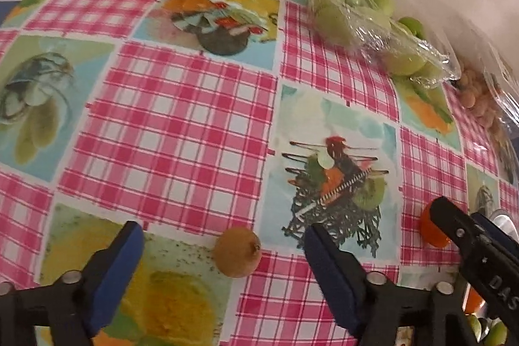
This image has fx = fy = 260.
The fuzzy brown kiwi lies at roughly twelve centimetres from the camera.
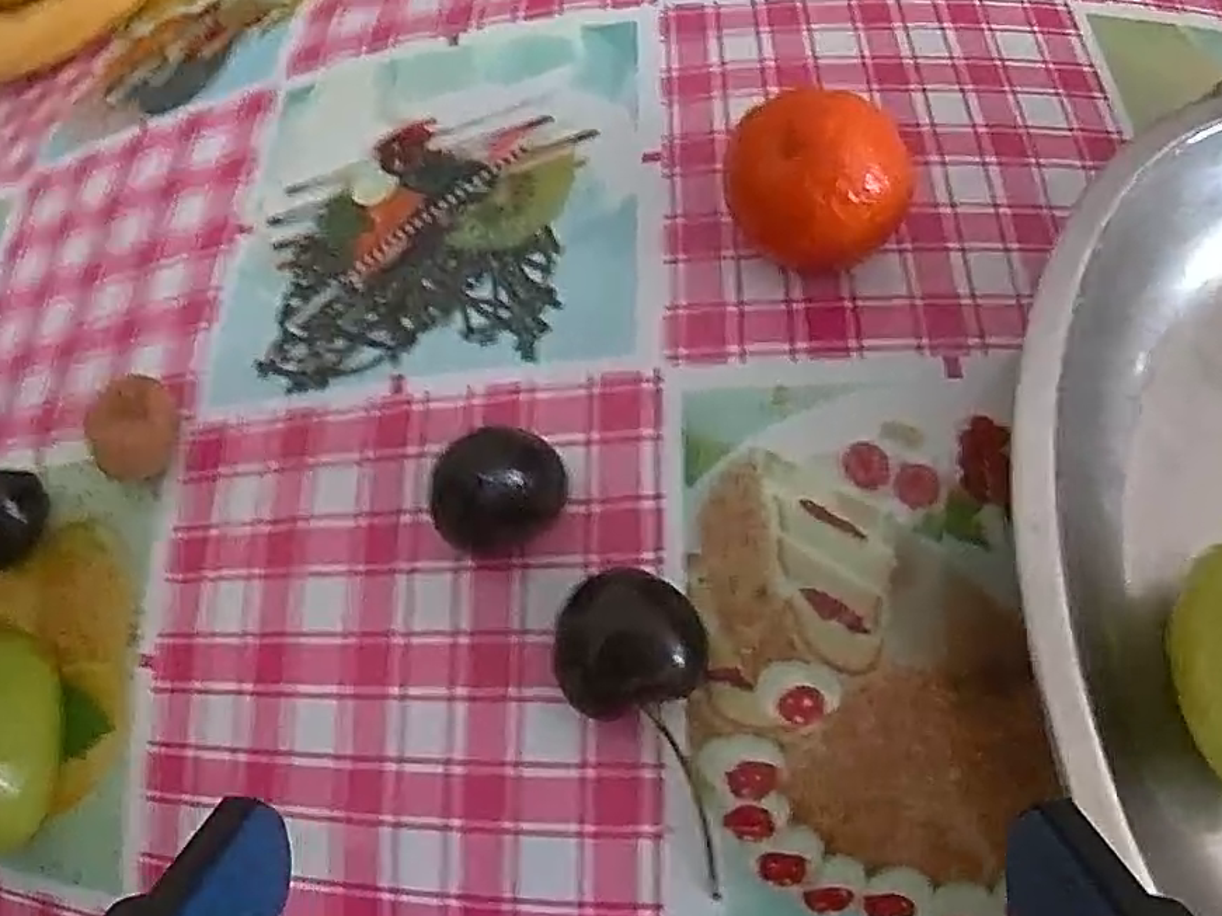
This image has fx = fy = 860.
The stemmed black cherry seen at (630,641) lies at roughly fifteen centimetres from the camera.
